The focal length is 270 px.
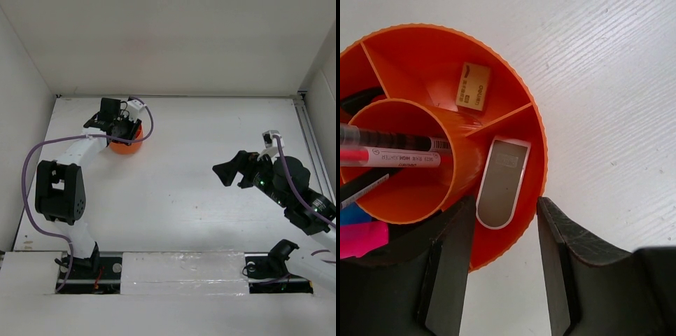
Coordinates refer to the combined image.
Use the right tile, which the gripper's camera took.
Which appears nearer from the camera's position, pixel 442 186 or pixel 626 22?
pixel 442 186

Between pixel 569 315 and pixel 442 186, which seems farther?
pixel 442 186

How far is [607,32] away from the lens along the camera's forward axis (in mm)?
223

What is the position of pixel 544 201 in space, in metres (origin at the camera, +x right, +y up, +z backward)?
(0.018, -0.016, -0.133)

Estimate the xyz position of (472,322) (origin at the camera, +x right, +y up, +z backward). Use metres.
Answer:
(-0.035, -0.154, -0.270)

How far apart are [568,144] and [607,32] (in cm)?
9.6

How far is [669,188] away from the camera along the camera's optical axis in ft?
0.76

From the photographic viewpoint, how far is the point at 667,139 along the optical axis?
0.23 meters

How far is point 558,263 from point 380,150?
0.344 feet

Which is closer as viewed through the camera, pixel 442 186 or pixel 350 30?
pixel 442 186

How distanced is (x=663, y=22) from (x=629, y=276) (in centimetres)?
24.8

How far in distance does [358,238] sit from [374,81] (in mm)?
99

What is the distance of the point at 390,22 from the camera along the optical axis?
0.806 feet

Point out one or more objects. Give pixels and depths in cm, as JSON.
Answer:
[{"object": "pink eraser", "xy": [350, 238], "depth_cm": 15.2}, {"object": "tan eraser", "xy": [474, 85], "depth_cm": 19.9}, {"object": "slim dark pen", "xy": [340, 204], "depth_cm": 12.6}, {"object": "white eraser", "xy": [501, 183], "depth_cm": 18.2}, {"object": "orange tub", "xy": [430, 30], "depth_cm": 14.9}, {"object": "central cup", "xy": [462, 157], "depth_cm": 13.8}]

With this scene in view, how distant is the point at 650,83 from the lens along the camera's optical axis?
224 millimetres

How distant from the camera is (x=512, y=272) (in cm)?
25.8

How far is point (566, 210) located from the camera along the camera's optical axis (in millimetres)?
245

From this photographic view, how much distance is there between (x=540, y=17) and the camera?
0.23 meters
